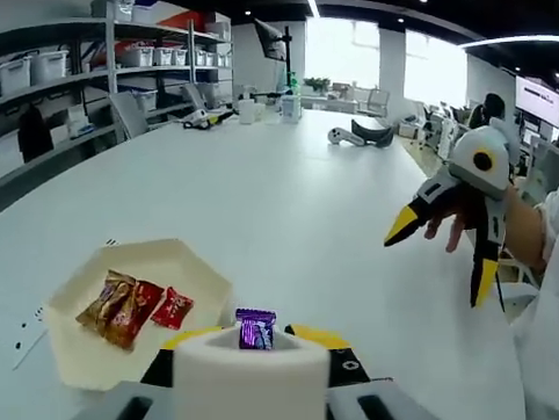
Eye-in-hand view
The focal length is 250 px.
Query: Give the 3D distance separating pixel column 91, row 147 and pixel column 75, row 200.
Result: 222.3 centimeters.
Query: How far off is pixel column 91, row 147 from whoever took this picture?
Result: 196.3 centimeters.
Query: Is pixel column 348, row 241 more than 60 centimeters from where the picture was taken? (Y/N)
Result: N.
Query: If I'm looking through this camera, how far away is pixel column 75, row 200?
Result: 43.9 centimeters.
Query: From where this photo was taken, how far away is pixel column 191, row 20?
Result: 248.9 centimeters.
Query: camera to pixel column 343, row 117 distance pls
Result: 145.1 centimeters.
